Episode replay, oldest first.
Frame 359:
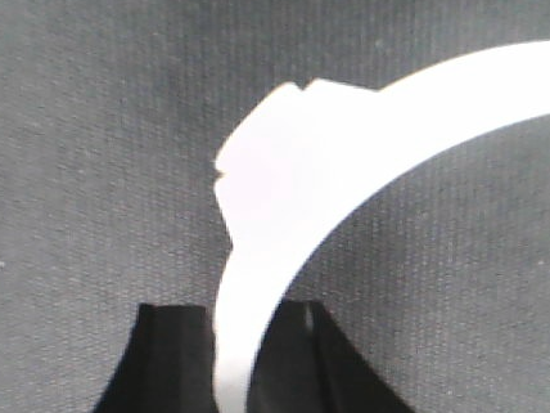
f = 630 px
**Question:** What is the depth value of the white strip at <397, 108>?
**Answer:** 10.6 cm

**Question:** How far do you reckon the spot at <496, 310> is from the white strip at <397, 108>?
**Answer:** 11.7 cm

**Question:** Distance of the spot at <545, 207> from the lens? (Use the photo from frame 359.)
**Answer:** 19.3 cm

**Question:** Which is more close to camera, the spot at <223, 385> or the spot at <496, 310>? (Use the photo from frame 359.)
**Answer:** the spot at <223, 385>

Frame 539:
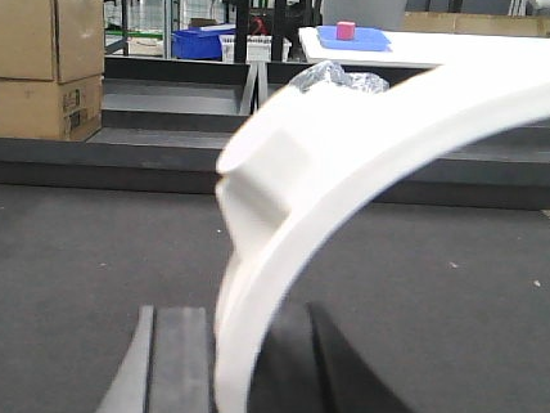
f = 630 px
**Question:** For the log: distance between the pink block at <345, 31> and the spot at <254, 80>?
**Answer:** 68.2 cm

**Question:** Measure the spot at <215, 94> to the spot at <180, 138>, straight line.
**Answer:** 54.3 cm

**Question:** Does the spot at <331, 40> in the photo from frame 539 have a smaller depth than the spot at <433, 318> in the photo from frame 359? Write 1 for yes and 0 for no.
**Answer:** 0

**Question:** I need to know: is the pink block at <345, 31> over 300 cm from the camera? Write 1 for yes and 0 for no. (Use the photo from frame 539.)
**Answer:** 0

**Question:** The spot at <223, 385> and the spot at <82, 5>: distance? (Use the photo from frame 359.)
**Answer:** 14.2 cm

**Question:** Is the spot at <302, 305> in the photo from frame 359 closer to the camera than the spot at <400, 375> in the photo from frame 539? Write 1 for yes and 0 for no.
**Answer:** 1

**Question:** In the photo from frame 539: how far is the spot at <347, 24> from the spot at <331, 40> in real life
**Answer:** 11.0 cm

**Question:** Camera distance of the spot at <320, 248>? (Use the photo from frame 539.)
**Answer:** 83.6 cm

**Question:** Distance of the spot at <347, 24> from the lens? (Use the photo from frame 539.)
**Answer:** 226.6 cm

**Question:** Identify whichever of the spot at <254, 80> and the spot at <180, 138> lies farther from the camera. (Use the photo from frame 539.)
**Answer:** the spot at <254, 80>

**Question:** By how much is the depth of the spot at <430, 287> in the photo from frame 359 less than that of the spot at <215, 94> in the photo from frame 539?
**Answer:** 148.9 cm

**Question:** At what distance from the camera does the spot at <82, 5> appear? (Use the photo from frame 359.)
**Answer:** 19.2 cm

